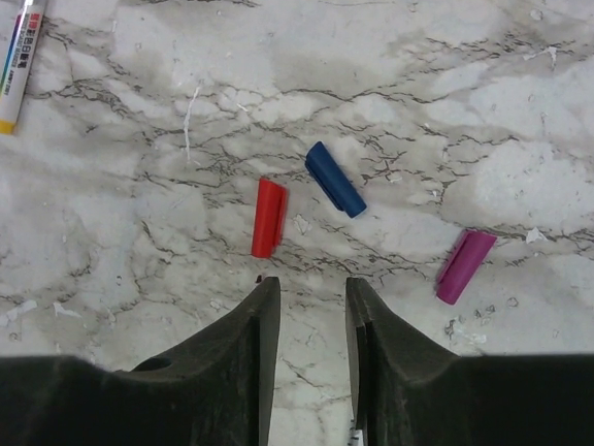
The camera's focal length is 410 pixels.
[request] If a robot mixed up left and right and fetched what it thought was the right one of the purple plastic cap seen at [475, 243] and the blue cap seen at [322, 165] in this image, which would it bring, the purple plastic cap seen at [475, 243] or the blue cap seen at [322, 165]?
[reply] the blue cap
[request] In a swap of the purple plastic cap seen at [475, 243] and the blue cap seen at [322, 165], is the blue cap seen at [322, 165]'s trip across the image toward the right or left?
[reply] right
